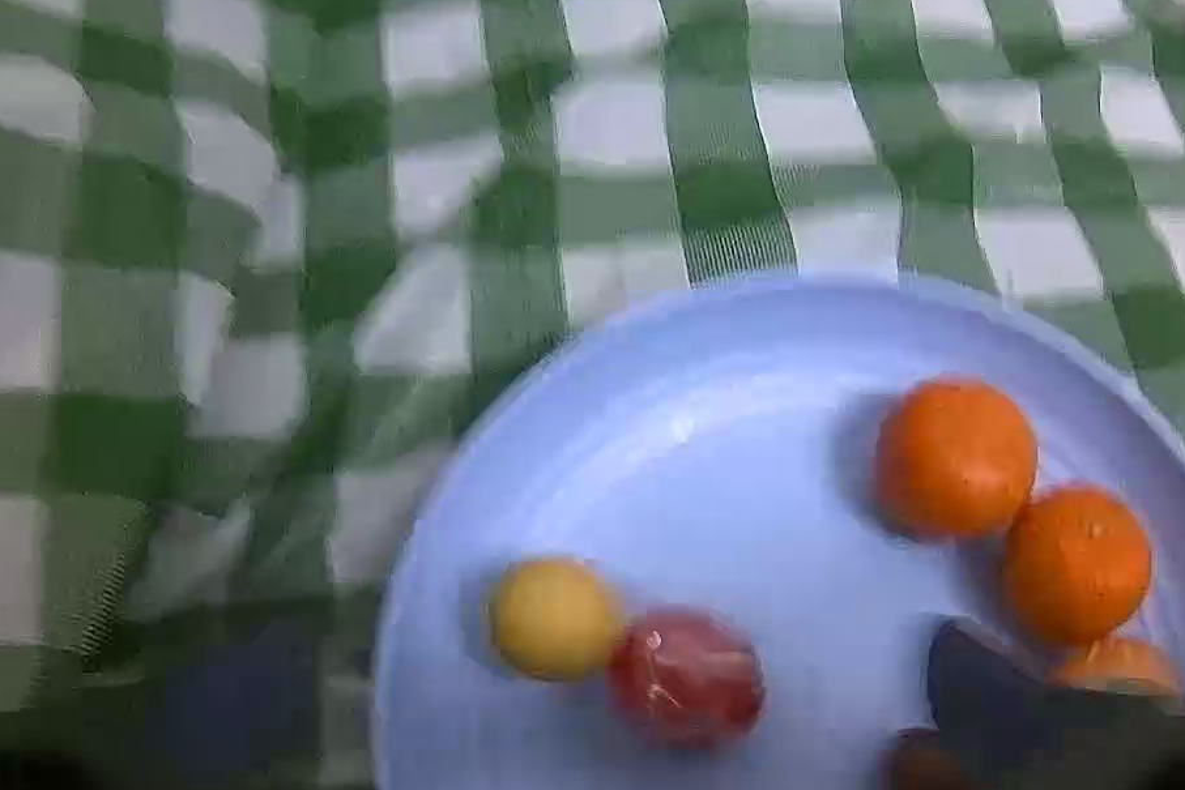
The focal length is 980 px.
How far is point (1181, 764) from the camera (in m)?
0.079
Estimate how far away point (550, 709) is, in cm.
19.9
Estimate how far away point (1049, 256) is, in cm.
25.8
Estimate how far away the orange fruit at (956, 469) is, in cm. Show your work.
Real size ~ 3.6 cm
Endpoints: (956, 378), (956, 537)
Apparent size = 537 - 378 = 159 px
Depth = focal length * real size / apparent size = 980 * 3.6 / 159 = 22.2 cm
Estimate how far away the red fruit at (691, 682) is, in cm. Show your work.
Real size ~ 3.2 cm
Endpoints: (623, 637), (754, 724)
Apparent size = sqrt((754 - 623)**2 + (724 - 637)**2) = 157 px
Depth = focal length * real size / apparent size = 980 * 3.2 / 157 = 20.0 cm
